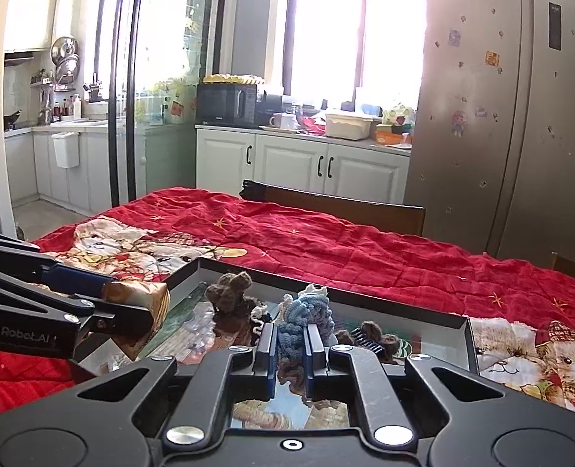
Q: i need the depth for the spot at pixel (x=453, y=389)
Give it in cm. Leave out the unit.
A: 7.2
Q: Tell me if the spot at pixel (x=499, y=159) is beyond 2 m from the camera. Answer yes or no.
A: no
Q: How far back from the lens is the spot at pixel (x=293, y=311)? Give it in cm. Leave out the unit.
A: 15.0
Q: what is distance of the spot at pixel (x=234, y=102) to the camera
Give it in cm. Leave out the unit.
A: 202.1
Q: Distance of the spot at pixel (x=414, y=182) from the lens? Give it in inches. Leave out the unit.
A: 53.4
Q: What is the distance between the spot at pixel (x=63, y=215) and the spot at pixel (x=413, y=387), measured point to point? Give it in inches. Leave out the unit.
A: 130.7
